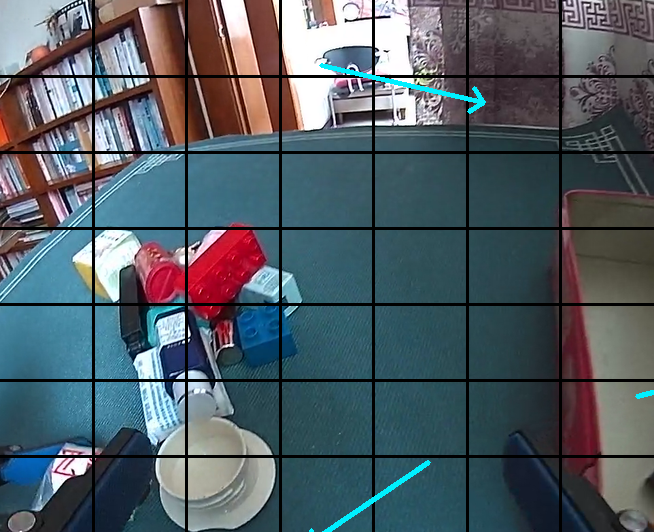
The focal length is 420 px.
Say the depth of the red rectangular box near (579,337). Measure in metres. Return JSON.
{"value_m": 0.162}
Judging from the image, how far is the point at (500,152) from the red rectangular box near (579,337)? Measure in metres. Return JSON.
{"value_m": 0.348}
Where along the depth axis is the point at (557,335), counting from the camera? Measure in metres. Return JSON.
{"value_m": 0.226}
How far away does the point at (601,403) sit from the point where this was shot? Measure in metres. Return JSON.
{"value_m": 0.184}
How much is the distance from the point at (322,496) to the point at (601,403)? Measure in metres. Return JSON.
{"value_m": 0.158}
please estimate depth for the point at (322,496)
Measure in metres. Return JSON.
{"value_m": 0.181}
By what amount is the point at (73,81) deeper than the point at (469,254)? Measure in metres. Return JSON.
{"value_m": 0.946}
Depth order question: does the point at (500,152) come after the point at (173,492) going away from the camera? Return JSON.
{"value": true}
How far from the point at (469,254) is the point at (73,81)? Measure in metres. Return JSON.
{"value_m": 1.582}
